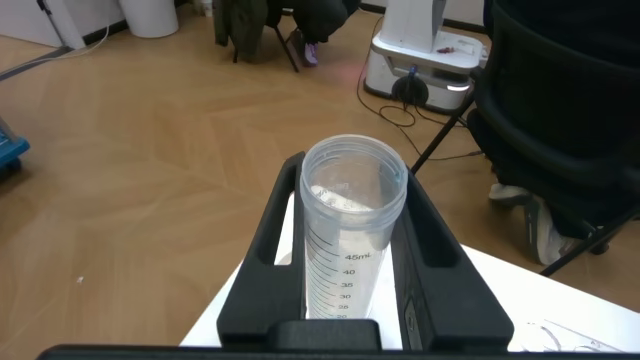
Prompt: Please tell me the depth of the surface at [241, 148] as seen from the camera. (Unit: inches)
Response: 60.8 in

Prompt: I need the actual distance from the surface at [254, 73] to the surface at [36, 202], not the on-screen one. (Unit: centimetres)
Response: 130.1 cm

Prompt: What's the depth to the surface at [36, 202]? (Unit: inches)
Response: 50.6 in

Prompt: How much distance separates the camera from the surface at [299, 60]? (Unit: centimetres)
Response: 213.9 cm

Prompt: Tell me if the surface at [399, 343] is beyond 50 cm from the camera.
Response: No

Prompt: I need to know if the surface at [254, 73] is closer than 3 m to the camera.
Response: Yes

